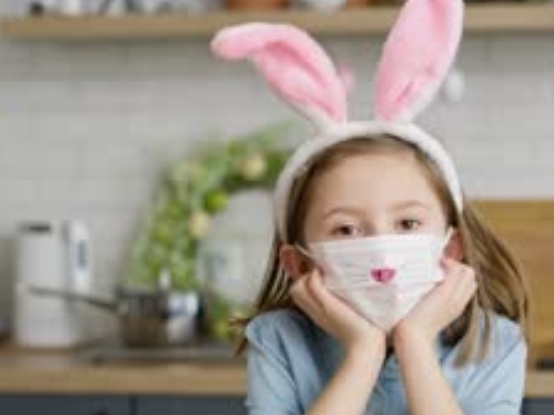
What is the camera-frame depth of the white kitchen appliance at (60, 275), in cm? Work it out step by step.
Edges: (53, 221), (50, 349)
True size parallel to the image plane ~ 31.1 cm
Size in the image = sqrt((53 - 50)**2 + (349 - 221)**2) = 128 px
Focal length ~ 2120 px
Depth = focal length * true size / size in the image = 2120 * 31.1 / 128 = 515.1 cm
